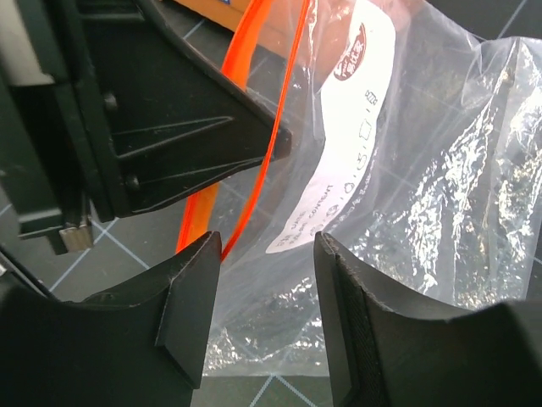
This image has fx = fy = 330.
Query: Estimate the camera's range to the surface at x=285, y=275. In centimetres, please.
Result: 30 cm.
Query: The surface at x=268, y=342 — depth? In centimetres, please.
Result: 28 cm.
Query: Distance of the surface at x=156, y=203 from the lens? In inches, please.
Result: 5 in.
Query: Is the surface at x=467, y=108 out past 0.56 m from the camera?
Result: Nope.
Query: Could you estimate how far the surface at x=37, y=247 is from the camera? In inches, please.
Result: 13 in.
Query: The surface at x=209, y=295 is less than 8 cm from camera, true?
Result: Nope.
